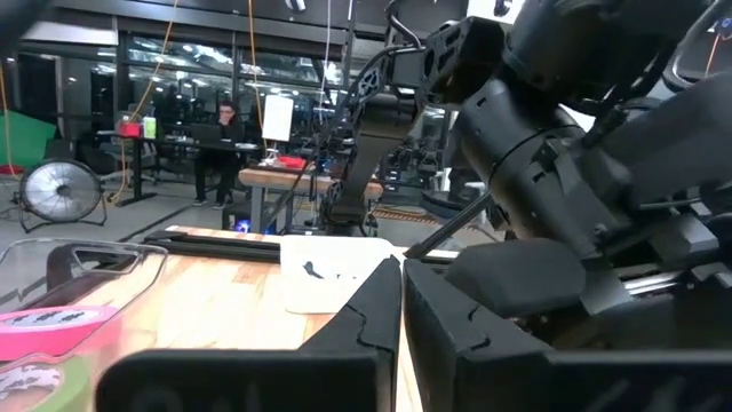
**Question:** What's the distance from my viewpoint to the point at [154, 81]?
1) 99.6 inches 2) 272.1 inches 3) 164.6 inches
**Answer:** 3) 164.6 inches

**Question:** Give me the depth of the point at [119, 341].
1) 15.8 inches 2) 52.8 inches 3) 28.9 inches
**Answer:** 1) 15.8 inches

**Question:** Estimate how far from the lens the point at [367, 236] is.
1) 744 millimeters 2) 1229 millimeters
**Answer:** 1) 744 millimeters

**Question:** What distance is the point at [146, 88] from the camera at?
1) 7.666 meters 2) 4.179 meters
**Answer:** 2) 4.179 meters

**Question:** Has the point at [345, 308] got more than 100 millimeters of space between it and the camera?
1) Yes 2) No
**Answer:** 2) No

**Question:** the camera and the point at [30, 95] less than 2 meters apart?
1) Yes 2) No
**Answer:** 2) No

